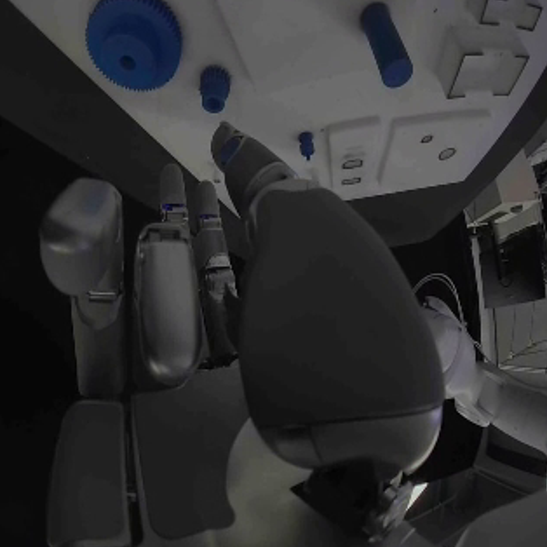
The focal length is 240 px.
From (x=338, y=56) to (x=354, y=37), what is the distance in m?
0.015

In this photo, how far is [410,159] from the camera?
0.781ft

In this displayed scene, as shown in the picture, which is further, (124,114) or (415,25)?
(124,114)

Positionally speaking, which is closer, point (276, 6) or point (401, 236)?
point (276, 6)

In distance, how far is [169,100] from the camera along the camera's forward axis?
152 mm

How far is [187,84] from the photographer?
141 millimetres

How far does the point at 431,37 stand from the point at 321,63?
8.6cm

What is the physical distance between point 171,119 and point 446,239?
161.3 centimetres

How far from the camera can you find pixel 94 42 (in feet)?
0.272

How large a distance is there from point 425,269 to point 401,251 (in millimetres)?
181

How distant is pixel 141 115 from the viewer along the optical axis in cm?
16.2

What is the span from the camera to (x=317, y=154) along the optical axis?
0.778 ft

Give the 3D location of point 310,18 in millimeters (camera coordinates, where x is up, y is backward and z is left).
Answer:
(109, -95, -24)

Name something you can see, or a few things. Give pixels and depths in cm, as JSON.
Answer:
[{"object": "short blue peg", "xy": [215, 84], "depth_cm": 13.0}, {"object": "longer blue pin", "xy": [387, 44], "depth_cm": 8.2}, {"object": "blue gear", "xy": [140, 35], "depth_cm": 8.5}]

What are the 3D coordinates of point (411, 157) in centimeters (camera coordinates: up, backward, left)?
(10.2, -23.4, -16.5)

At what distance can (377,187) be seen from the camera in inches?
12.29

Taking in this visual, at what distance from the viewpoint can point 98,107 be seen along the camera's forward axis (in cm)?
14.3

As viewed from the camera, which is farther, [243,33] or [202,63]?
[202,63]
